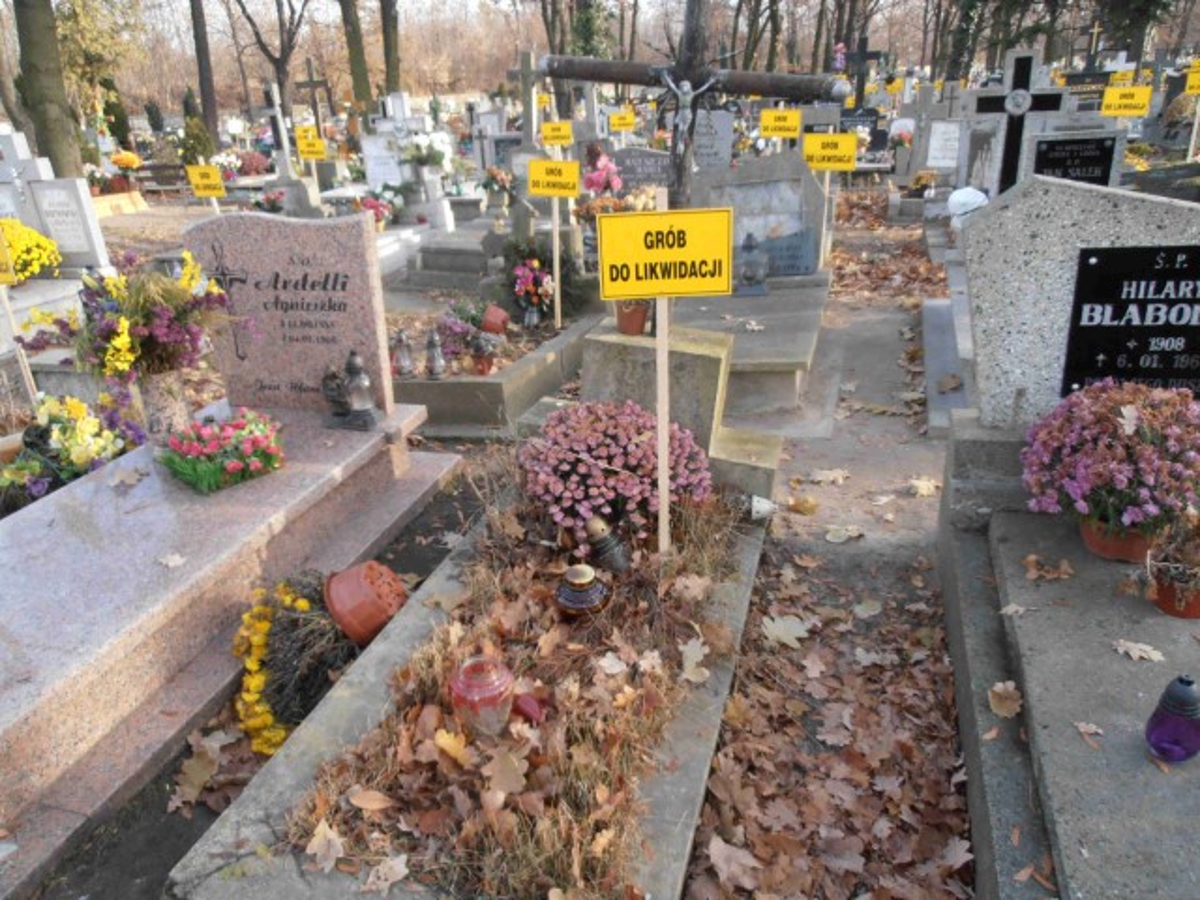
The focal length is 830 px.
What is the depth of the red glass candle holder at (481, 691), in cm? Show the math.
Endpoints: (482, 655), (482, 736)
Real size ≈ 19.1 cm
Size in the image = 736 - 655 = 81 px
Depth = focal length × real size / size in the image = 830 × 19.1 / 81 = 195.7 cm
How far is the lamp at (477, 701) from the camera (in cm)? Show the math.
Endpoints: (482, 656), (482, 736)
Real size ≈ 19.1 cm
Size in the image = 736 - 656 = 80 px
Depth = focal length × real size / size in the image = 830 × 19.1 / 80 = 198.2 cm
